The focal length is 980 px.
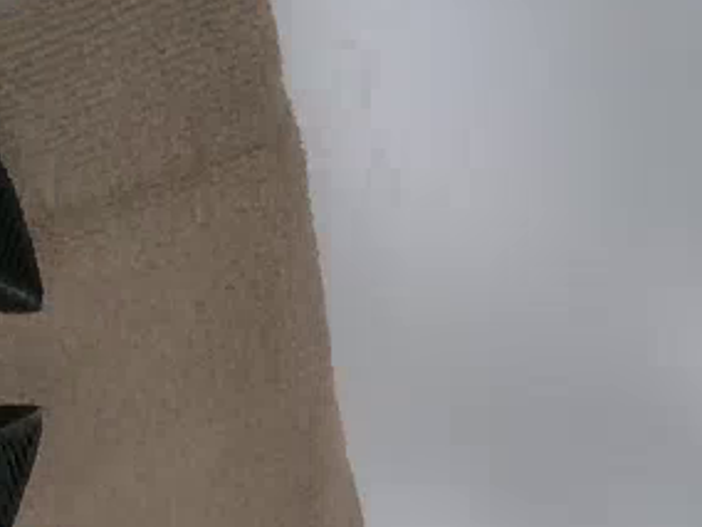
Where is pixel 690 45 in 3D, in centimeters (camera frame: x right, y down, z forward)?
(14.2, -9.0, 41.1)

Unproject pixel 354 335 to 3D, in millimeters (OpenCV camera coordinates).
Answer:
(1, 27, 353)

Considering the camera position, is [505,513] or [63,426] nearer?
[63,426]

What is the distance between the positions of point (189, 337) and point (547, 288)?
0.202 meters

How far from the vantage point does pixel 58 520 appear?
0.265 metres

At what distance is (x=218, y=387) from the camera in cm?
28.2

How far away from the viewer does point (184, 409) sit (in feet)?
0.910

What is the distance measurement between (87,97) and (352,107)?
106 mm

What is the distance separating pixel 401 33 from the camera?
1.005 feet

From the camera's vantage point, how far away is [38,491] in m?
0.257

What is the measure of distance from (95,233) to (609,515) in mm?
428

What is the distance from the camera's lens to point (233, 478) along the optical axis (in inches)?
11.91

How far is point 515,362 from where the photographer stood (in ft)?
1.415

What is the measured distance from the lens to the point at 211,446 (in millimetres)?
290

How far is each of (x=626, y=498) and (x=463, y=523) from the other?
0.159 m

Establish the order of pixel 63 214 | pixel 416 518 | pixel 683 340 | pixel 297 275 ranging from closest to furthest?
pixel 63 214
pixel 297 275
pixel 416 518
pixel 683 340

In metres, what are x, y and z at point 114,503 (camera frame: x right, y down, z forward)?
(-0.068, 0.069, 0.276)

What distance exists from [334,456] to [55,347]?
0.117 meters

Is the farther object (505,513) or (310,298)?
(505,513)

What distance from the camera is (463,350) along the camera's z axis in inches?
15.75

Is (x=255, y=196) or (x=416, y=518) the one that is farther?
(x=416, y=518)

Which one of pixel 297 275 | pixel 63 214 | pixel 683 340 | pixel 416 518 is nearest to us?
pixel 63 214

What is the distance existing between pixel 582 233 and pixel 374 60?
0.156 metres
